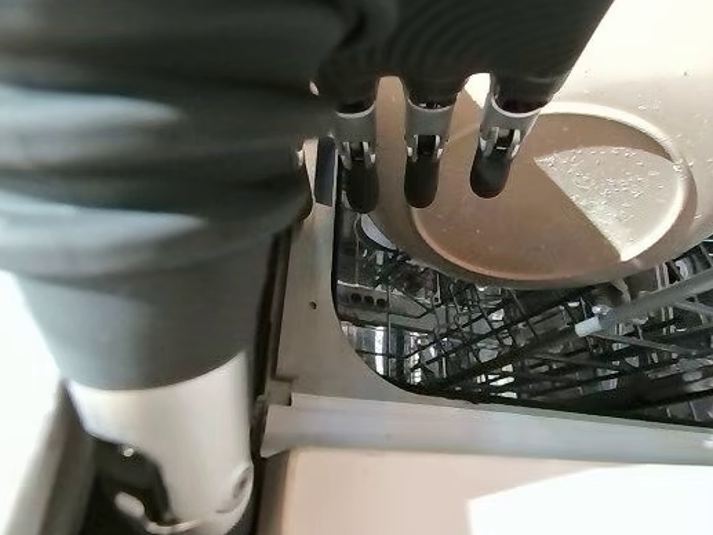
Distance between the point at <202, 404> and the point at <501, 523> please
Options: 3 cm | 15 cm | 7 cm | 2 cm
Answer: 7 cm
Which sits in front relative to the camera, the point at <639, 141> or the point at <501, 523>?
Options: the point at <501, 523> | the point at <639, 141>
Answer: the point at <501, 523>
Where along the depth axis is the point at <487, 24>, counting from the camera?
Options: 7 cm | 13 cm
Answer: 7 cm
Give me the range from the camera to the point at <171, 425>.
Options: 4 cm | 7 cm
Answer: 7 cm
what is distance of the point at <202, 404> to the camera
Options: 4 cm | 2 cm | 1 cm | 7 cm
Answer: 7 cm
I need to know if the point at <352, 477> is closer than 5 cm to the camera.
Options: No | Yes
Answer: No
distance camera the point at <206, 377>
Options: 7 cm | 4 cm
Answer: 7 cm
